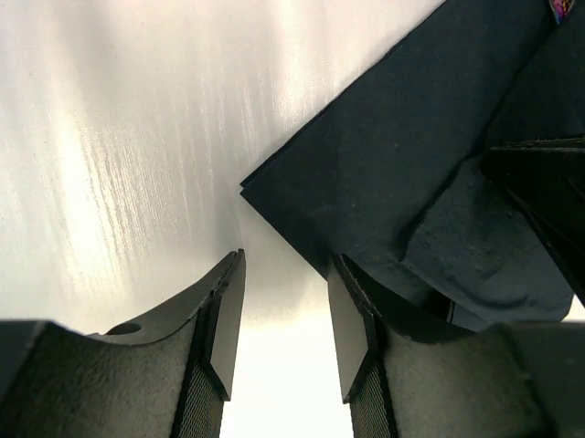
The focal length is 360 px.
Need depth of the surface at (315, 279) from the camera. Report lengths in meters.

about 0.161 meters

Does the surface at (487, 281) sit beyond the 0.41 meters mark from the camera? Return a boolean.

false

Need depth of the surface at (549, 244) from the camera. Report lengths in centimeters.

about 13.2 centimeters

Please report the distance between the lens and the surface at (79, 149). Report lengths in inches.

about 5.0 inches

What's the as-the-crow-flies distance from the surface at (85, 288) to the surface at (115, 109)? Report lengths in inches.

about 2.8 inches

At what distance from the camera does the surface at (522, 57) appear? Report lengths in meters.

about 0.144 meters

